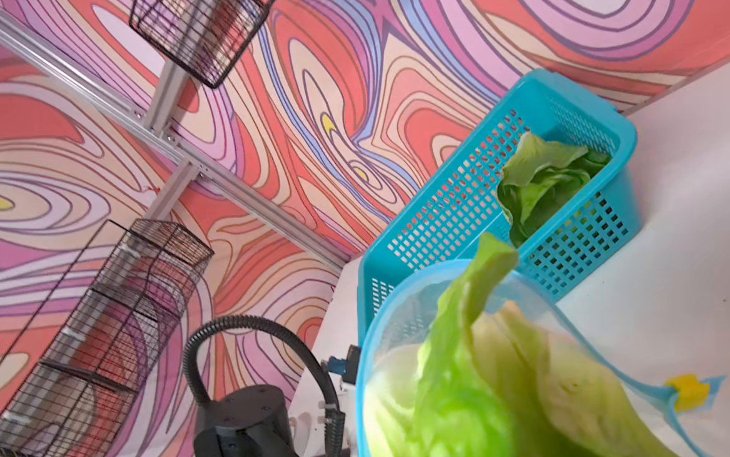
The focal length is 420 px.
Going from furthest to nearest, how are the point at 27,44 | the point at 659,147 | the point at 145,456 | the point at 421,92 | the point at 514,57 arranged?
the point at 27,44
the point at 145,456
the point at 421,92
the point at 514,57
the point at 659,147

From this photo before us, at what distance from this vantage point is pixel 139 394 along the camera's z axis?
77.1cm

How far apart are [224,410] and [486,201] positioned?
1.344 ft

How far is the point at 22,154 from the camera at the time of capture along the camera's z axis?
2.643ft

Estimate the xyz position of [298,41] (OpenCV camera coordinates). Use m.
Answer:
(-0.088, -0.248, 0.677)

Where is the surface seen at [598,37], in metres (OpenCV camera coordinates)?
(0.282, -0.212, 0.493)

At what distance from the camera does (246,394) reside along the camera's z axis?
0.366 m

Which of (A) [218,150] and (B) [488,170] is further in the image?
(A) [218,150]

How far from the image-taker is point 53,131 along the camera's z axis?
84.0 cm

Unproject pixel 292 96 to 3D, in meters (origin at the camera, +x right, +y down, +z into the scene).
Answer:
(-0.111, -0.198, 0.758)

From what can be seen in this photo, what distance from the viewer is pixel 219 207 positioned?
37.61 inches

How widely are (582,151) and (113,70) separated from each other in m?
0.812

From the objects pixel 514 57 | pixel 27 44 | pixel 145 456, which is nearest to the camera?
pixel 514 57

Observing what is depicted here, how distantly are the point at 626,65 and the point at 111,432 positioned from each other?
0.913 m

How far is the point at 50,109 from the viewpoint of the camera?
2.788 feet

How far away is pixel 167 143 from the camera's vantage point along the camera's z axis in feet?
2.994

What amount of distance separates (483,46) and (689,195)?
12.20 inches

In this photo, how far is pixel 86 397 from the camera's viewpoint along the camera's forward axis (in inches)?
28.43

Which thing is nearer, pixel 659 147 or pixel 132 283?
pixel 659 147

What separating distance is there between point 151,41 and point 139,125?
438mm

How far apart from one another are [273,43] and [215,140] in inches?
11.08

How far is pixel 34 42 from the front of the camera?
85.1cm

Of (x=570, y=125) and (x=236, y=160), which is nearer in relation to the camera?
(x=570, y=125)
